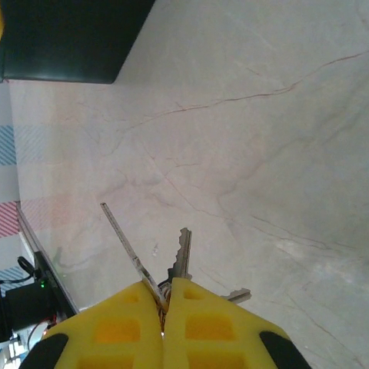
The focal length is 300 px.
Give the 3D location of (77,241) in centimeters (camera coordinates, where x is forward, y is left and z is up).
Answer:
(32.6, 11.9, -6.4)

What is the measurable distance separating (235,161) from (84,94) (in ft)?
0.579

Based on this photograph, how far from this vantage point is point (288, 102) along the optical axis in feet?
0.356

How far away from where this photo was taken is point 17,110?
51.4 centimetres

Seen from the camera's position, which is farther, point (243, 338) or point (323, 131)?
point (323, 131)

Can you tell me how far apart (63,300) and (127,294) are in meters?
0.378

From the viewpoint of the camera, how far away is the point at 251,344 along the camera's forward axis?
60mm

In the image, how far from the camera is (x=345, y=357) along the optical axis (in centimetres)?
10.5

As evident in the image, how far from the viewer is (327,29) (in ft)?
0.313

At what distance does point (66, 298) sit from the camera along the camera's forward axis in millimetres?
404

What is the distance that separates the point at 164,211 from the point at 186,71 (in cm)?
8.0

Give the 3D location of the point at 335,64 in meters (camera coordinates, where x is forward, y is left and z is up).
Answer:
(0.095, -0.045, 0.036)

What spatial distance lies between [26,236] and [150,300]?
621mm

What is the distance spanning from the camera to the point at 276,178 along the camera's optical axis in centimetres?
11.6

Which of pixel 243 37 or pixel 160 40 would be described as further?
pixel 160 40

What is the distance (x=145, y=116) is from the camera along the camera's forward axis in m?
0.182

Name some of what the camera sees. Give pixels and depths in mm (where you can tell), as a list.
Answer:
- table (284,154): 113 mm
- key (123,240)
